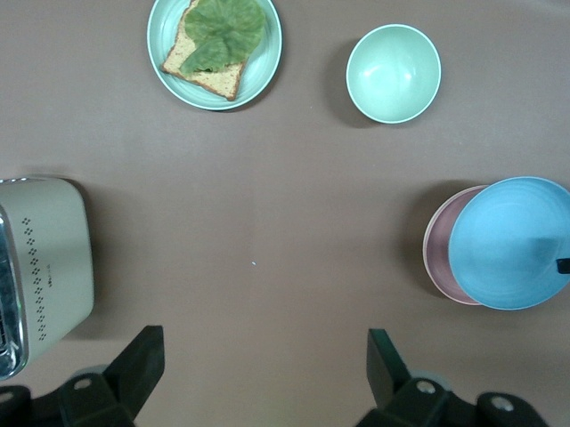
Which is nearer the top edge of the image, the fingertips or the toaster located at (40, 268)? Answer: The toaster located at (40, 268) is nearer the top of the image than the fingertips.
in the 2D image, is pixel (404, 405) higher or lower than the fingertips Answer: Pixel (404, 405) is lower in the 2D image.
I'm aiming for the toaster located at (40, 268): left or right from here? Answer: From what I can see, left.
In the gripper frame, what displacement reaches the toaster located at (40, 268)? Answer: It's 31.4 cm to the left, 2.9 cm down and 28.2 cm forward in the gripper's frame.
